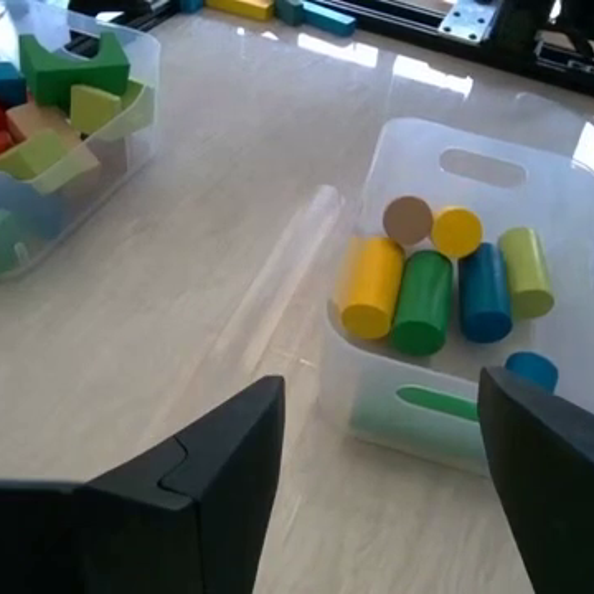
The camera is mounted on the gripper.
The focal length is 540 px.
To give the green block at (53, 73) more sideways clearance from the yellow block at (368, 282), which way should the green block at (53, 73) be slid in the image, left or right? -> left
A point one quarter of the way from the yellow block at (368, 282) toward the green block at (53, 73) lies on which side of the yellow block at (368, 282), left or right? -> left
